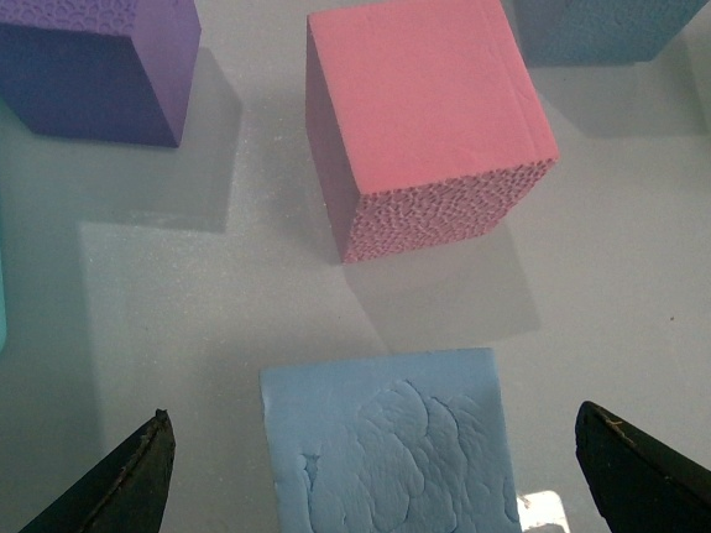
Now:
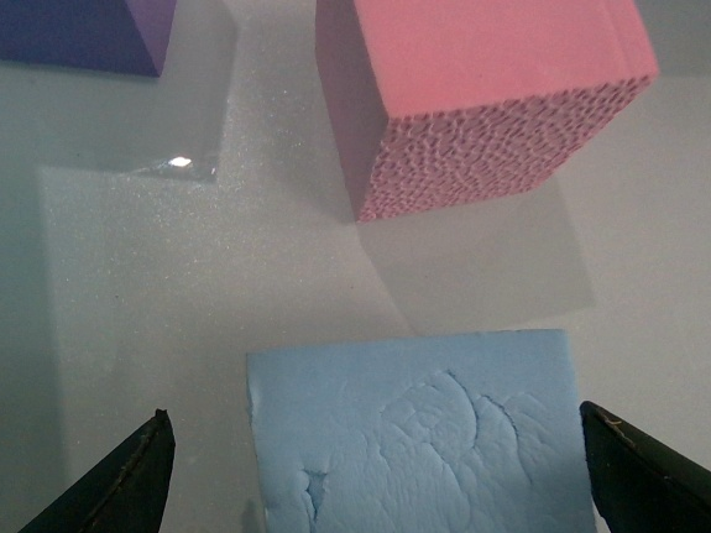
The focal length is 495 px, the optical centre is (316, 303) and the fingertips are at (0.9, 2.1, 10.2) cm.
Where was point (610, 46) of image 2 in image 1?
[523, 137]
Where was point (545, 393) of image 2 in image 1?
[478, 395]
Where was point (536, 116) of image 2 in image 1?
[473, 187]
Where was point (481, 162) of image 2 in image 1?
[437, 218]
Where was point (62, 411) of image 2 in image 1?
[101, 423]
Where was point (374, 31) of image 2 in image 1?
[348, 129]
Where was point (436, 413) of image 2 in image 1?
[398, 411]
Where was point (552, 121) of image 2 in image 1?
[486, 189]
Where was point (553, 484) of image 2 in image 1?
[483, 460]
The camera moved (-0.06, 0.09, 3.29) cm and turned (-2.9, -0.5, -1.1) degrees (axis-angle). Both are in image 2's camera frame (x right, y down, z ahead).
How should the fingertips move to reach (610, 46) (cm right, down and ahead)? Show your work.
Match in image 1: (523, 137)
Lens distortion: small
Without the rotation = (523, 137) rotated by (2.9, 0.5, 1.1) degrees = (535, 112)
Shift in x = 535 - 610 = -75 px
Pixels from centre = 535 - 316 = 219 px
Depth = (focal length · move right - pixels from centre · move ahead) / shift = (495 · (-0.06) - 219 · 3.29) / (-75) = (-29.7 - 720.51) / (-75) = -750.21 / (-75) = 10.0 cm
Right of the camera = (x - centre x) · depth / focal length = (610 - 316) · 10.0 / 495 = 5.9 cm
Down from the camera = (y - centre y) · depth / focal length = (46 - 303) · 10.0 / 495 = -5.2 cm
Offset = (right, down, depth) - fingertips = (5.9, -5.2, 10.0) - (0.9, 2.1, 10.2) = (5.0, -7.3, -0.2) cm
Would closing now pinch that exact spot? no
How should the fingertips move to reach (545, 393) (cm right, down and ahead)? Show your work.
Match in image 1: (478, 395)
Lens distortion: small
Without the rotation = (478, 395) rotated by (2.9, 0.5, 1.1) degrees = (480, 373)
Shift in x = 480 - 545 = -65 px
Pixels from centre = 480 - 316 = 164 px
Depth = (focal length · move right - pixels from centre · move ahead) / shift = (495 · (-0.06) - 164 · 3.29) / (-65) = (-29.7 - 539.56) / (-65) = -569.26 / (-65) = 8.8 cm
Right of the camera = (x - centre x) · depth / focal length = (545 - 316) · 8.8 / 495 = 4.1 cm
Down from the camera = (y - centre y) · depth / focal length = (393 - 303) · 8.8 / 495 = 1.6 cm
Offset = (right, down, depth) - fingertips = (4.1, 1.6, 8.8) - (0.9, 2.1, 10.2) = (3.2, -0.5, -1.4) cm
Would closing now pinch that exact spot? maybe
